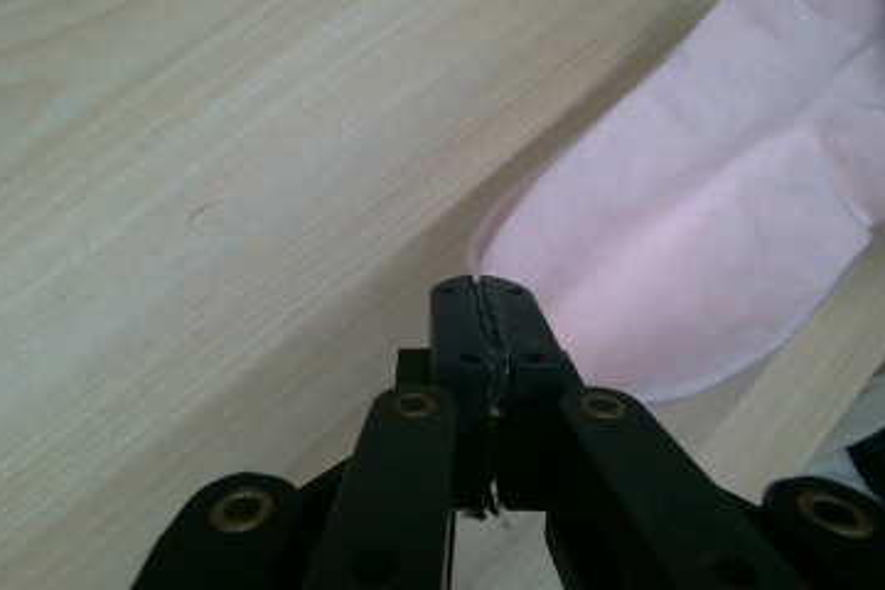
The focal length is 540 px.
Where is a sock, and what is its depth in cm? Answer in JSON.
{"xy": [709, 210], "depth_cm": 16.3}
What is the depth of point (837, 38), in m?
0.16
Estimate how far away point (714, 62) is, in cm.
16.4
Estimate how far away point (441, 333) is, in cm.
9.1
